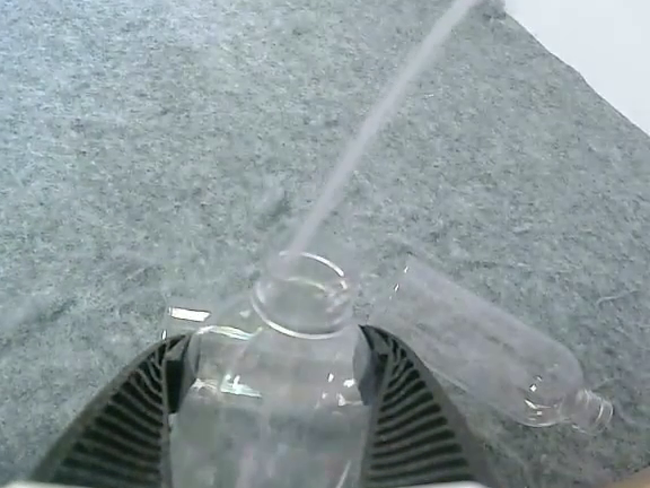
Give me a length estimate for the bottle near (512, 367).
~115mm
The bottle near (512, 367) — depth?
~247mm
